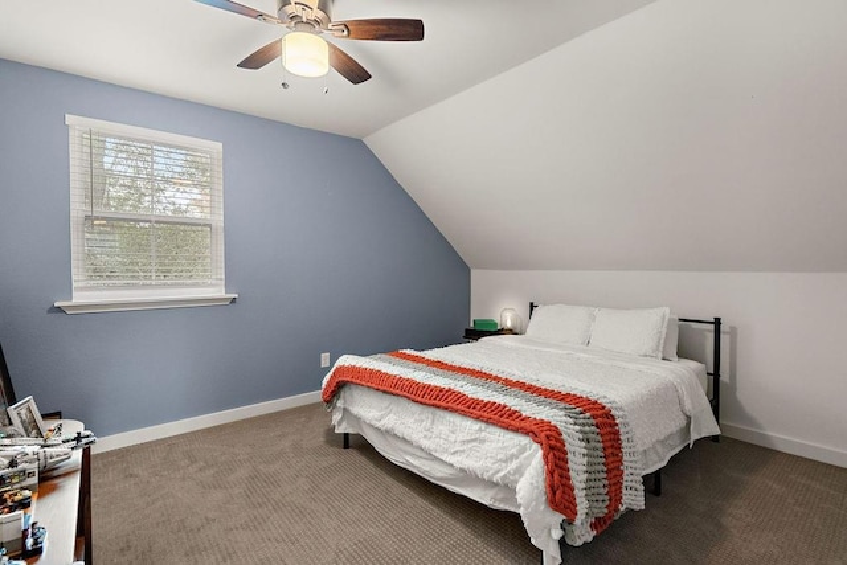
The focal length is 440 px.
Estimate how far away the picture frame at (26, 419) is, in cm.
182.9
